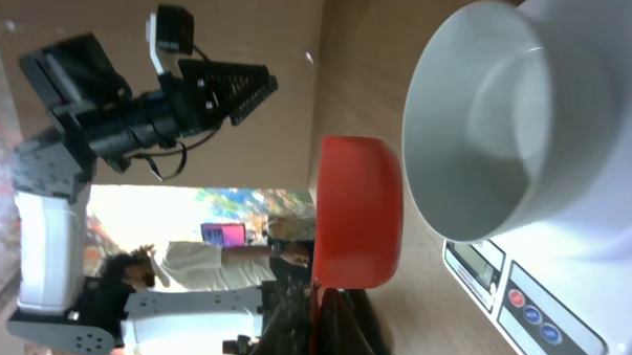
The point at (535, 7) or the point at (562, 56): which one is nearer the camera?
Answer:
the point at (562, 56)
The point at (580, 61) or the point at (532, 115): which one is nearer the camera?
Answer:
the point at (580, 61)
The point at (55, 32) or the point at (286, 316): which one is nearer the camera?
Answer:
the point at (286, 316)
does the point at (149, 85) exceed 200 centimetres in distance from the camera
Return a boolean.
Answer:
false
